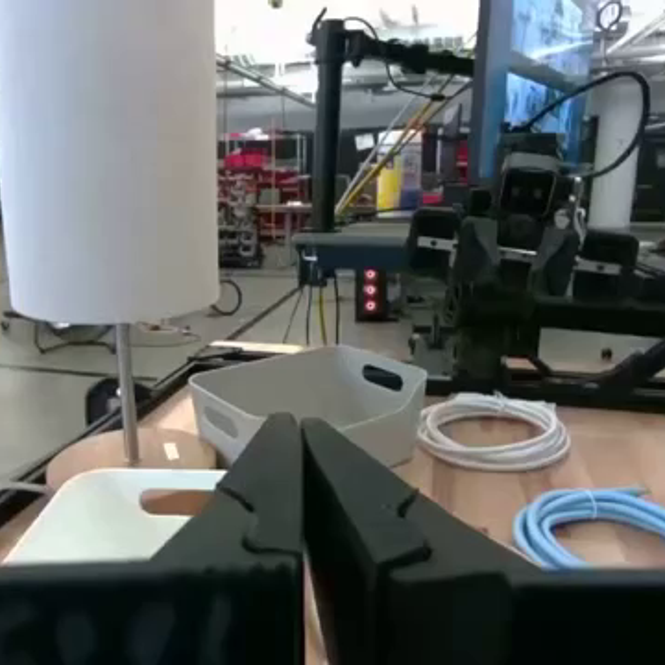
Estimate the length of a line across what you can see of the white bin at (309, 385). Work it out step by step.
True size ≈ 19.8 cm
Opposite edges: (192, 401), (421, 406)
Size in the image = √((421 - 192)² + (406 - 401)²) = 229 px
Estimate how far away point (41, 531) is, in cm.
32.3
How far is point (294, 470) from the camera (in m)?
0.082
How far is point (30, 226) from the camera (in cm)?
38.7
